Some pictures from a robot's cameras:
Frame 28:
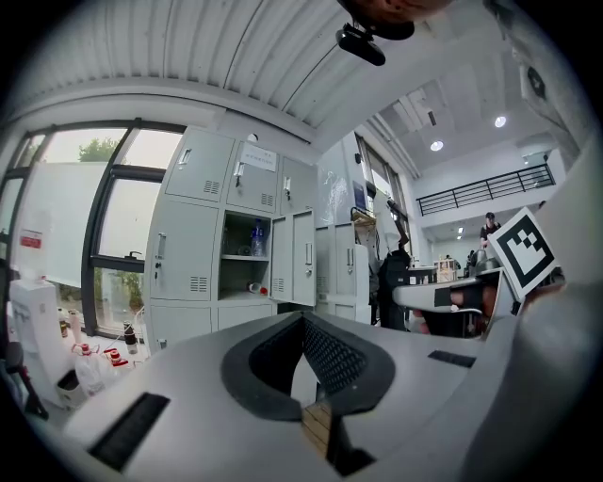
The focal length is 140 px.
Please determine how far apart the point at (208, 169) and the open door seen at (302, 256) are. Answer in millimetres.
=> 635 mm.
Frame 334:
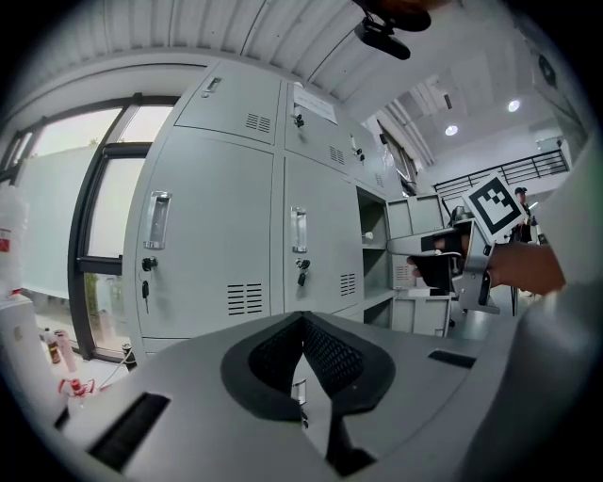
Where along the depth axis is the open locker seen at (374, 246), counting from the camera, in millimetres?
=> 606 mm.
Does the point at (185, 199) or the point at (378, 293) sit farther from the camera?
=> The point at (378, 293).
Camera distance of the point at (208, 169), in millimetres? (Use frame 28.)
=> 595 mm.
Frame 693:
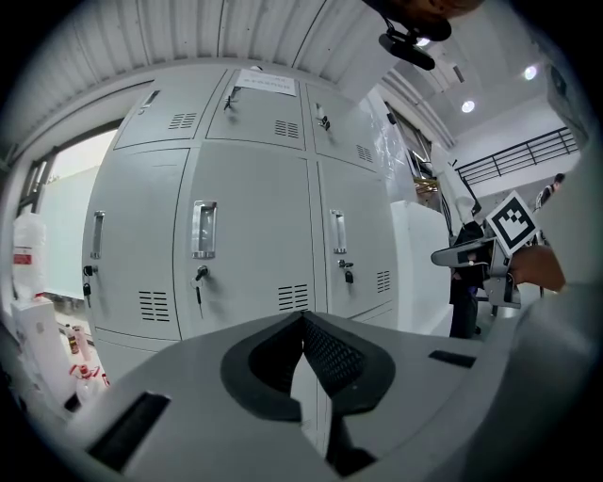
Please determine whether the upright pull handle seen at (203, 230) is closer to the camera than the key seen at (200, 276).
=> No.
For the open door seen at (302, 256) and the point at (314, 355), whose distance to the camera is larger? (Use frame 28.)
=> The open door seen at (302, 256).
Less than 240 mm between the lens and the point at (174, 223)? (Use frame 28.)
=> No.
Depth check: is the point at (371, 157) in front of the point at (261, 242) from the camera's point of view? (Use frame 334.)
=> No.
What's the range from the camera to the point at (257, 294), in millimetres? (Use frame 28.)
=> 767 mm.
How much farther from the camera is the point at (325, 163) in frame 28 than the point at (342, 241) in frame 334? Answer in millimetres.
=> 1423 mm.
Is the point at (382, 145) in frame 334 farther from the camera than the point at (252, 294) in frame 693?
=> Yes.
